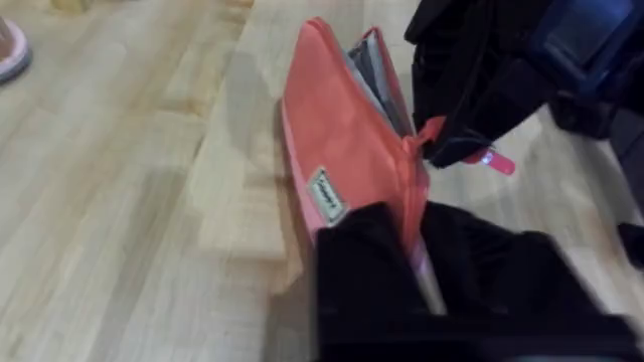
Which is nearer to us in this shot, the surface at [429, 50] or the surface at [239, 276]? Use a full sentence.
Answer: Out of the surface at [429, 50] and the surface at [239, 276], closest to the camera is the surface at [429, 50].
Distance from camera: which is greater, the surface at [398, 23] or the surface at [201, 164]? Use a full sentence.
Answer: Of the two, the surface at [398, 23] and the surface at [201, 164], the farther is the surface at [398, 23].
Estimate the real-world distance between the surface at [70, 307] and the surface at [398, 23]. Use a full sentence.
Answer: The direct distance between the surface at [70, 307] and the surface at [398, 23] works out to 46.9 cm.
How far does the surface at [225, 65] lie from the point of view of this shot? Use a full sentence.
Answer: The surface at [225, 65] has a depth from the camera of 37.4 cm.
